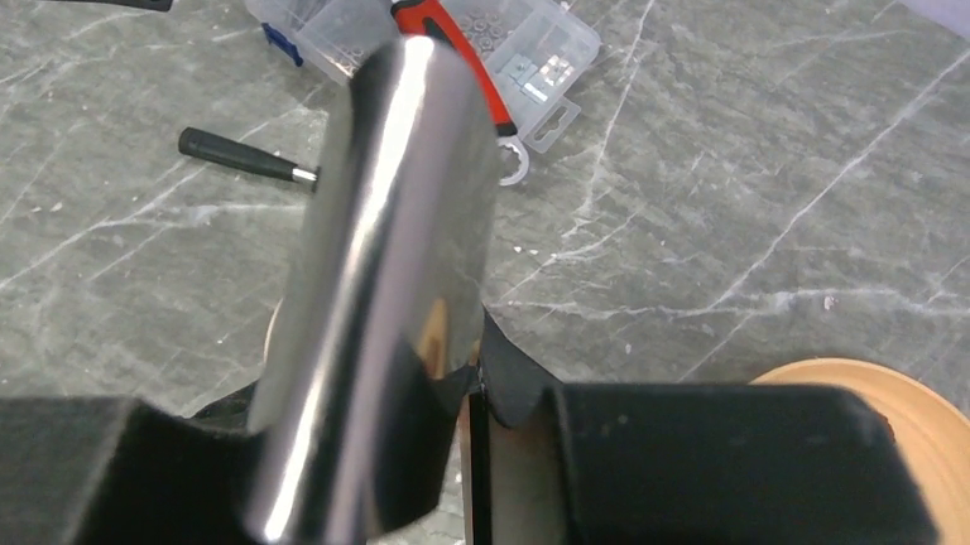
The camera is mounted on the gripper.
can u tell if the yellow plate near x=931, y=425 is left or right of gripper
Right.
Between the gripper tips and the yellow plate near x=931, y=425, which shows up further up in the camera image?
The gripper tips.
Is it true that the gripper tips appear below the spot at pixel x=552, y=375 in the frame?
No.
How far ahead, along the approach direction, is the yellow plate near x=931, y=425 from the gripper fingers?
0.043 meters.
